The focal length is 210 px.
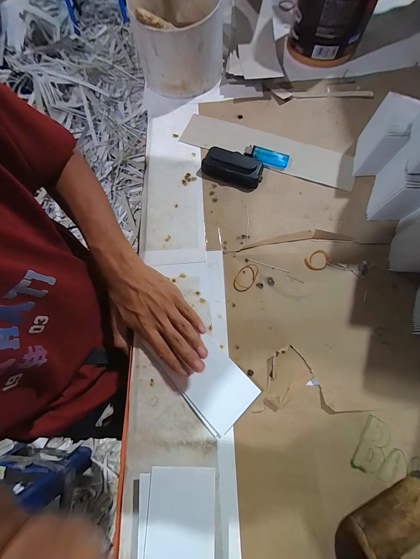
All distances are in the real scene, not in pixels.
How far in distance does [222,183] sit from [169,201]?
0.327 ft

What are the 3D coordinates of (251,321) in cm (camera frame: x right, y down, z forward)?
(6.3, 6.3, 32.0)

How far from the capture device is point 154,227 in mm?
367

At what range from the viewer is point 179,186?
0.39 metres

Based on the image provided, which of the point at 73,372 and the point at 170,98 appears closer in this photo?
the point at 73,372

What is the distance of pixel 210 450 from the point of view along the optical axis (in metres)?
0.27

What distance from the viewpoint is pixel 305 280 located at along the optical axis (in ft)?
1.10

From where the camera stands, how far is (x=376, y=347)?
299mm

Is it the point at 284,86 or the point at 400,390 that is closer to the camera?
the point at 400,390

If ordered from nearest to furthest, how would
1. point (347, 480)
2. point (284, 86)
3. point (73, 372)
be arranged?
point (347, 480) → point (73, 372) → point (284, 86)

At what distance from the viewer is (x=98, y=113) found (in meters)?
1.22

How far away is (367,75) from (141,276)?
0.63m

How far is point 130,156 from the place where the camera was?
1.20 m

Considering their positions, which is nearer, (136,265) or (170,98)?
(136,265)

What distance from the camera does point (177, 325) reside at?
11.82 inches

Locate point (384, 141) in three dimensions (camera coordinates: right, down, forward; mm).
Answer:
(267, -212, 325)

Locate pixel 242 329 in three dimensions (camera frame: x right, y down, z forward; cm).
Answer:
(4.8, 7.4, 31.7)

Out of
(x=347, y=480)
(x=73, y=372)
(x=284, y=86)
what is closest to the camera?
(x=347, y=480)

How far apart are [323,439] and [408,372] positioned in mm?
147

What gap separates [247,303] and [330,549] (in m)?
0.30

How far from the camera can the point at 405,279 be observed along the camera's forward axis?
0.33 m

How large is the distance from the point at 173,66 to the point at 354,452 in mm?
677

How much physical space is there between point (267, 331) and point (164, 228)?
0.24 meters
